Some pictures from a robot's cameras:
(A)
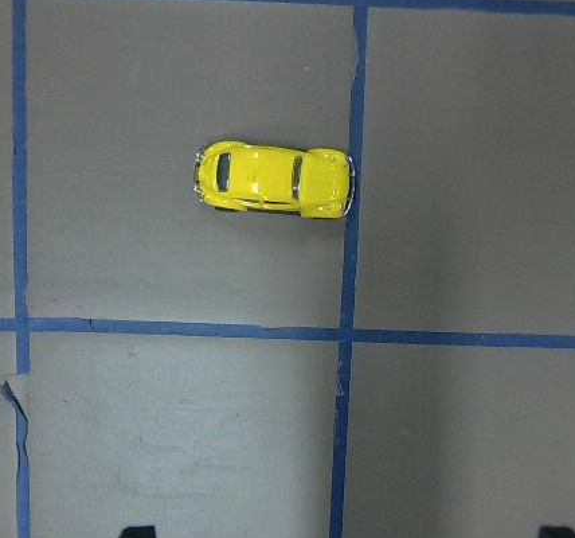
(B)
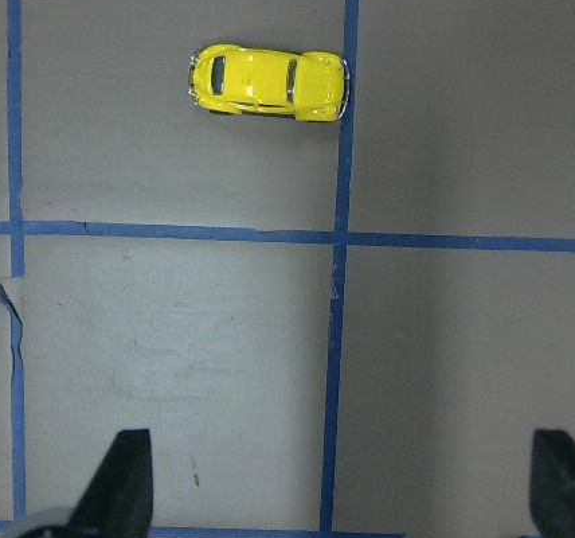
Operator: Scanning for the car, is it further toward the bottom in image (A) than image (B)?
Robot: yes
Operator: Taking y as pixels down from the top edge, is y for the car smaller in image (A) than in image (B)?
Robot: no
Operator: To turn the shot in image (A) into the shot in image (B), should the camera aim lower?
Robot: yes
